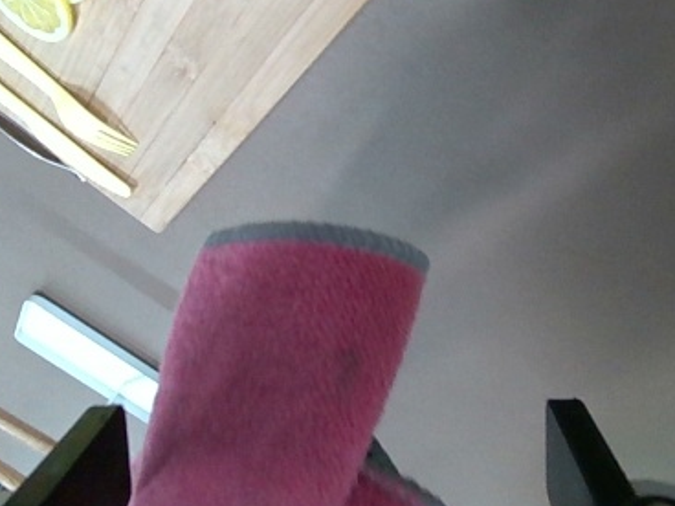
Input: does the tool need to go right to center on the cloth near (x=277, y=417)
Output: no
